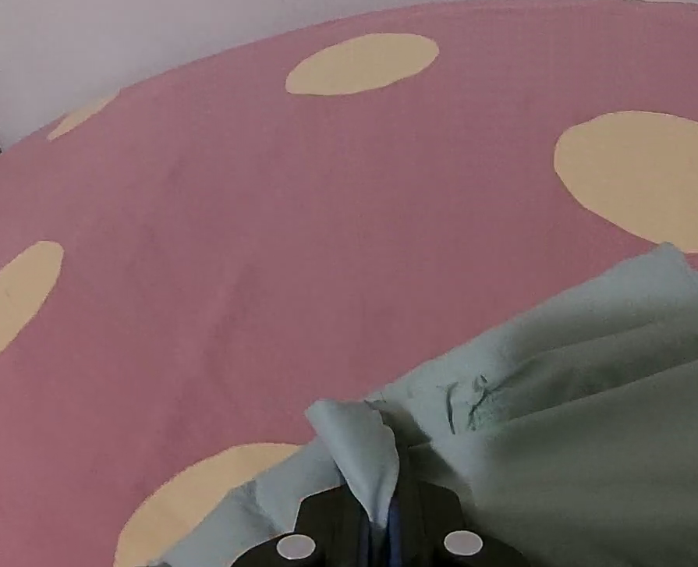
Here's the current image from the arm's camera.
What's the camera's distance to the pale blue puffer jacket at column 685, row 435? The pale blue puffer jacket at column 685, row 435 sits about 8.6 cm away.
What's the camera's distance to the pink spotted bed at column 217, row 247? The pink spotted bed at column 217, row 247 sits about 21.5 cm away.
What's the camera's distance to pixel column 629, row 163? Pixel column 629, row 163 sits about 17.9 cm away.
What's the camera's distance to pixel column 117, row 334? Pixel column 117, row 334 sits about 19.6 cm away.
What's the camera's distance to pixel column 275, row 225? Pixel column 275, row 225 sits about 21.2 cm away.
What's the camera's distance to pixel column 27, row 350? Pixel column 27, row 350 sits about 21.2 cm away.
